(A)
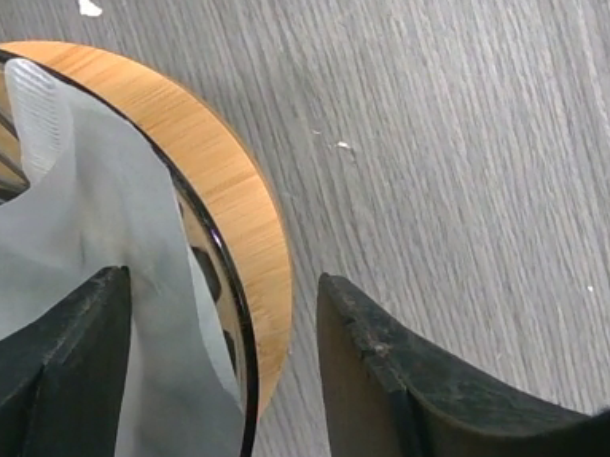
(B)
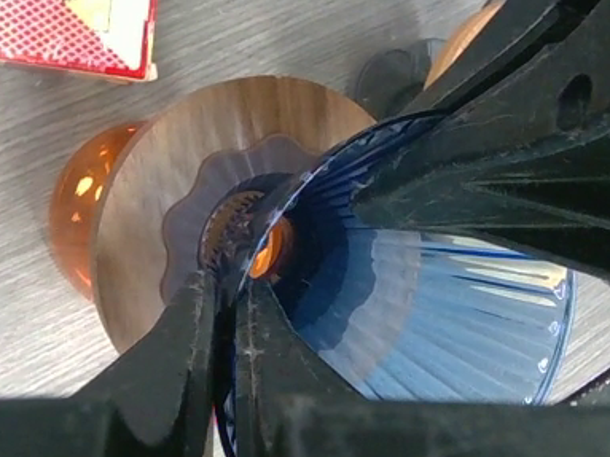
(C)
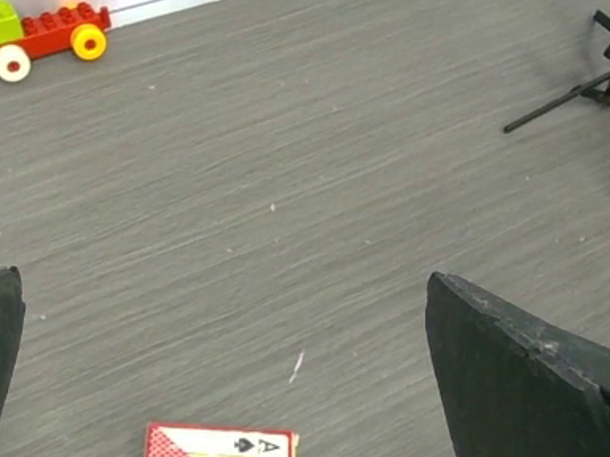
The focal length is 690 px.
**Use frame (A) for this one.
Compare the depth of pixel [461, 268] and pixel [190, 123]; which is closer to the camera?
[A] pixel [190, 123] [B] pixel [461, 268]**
[A]

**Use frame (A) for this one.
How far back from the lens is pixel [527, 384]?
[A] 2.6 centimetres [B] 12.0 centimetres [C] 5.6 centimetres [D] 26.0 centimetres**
[D]

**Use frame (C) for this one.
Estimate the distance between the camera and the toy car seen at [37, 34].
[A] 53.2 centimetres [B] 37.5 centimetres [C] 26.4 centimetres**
[A]

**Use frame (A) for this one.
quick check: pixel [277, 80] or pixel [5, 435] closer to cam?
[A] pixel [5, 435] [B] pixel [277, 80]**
[A]

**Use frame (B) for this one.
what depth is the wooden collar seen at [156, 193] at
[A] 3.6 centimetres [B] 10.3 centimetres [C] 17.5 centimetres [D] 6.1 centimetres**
[C]

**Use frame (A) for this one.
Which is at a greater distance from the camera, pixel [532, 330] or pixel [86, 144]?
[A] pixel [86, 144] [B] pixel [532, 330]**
[B]

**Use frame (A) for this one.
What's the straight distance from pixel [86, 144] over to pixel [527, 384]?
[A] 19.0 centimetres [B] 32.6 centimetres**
[A]

